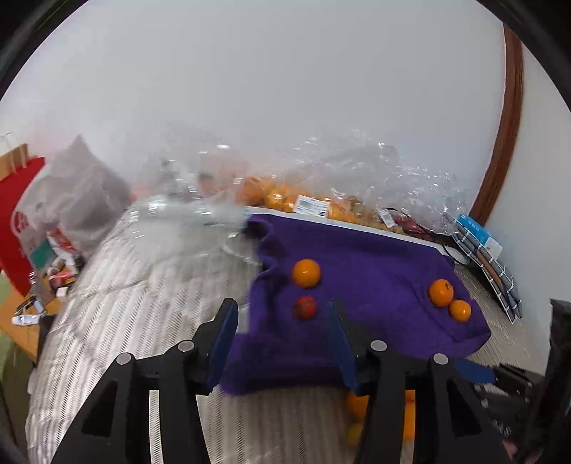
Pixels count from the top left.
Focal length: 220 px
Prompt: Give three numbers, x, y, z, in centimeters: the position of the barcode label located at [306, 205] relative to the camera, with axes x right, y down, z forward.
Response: (4.2, -7.3, 37.9)

